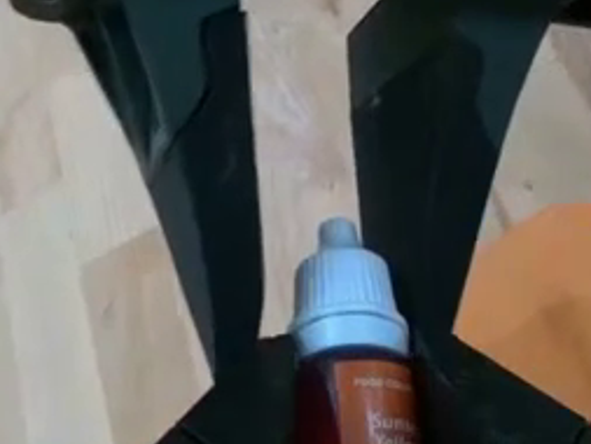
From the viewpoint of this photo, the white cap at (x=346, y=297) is 4 in away.
